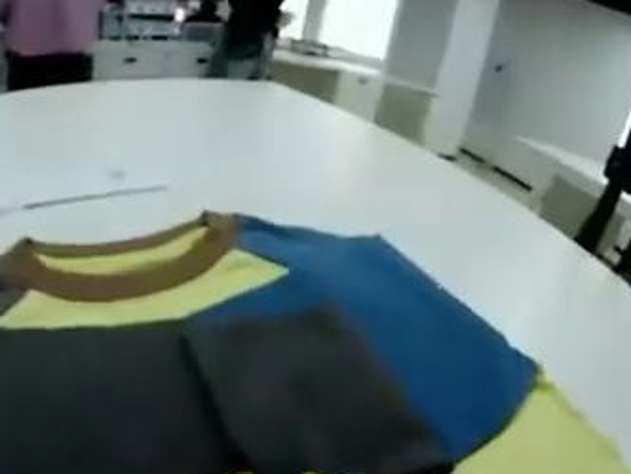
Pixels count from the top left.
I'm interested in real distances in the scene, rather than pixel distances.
Prompt: Between the spot at pixel column 419, row 185 and the spot at pixel column 392, row 4, what's the distance?
Response: 496.7 cm

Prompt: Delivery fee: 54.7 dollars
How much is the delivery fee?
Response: The delivery fee is 54.7 dollars.

Prompt: Along the viewing direction, how far away is the shirt near column 126, row 412?
Response: 12.0 cm

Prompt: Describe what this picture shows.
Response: A multicolored shirt with dark grey, blue, yellow and brown parts lies on a large white table, with people standing in the background of a bright room.

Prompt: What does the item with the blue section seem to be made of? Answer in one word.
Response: Fabric

Prompt: distance from the spot at pixel column 362, row 326 to the shirt near column 126, row 412?
Response: 11.7 cm

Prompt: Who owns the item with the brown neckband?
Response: Can't tell from the photo

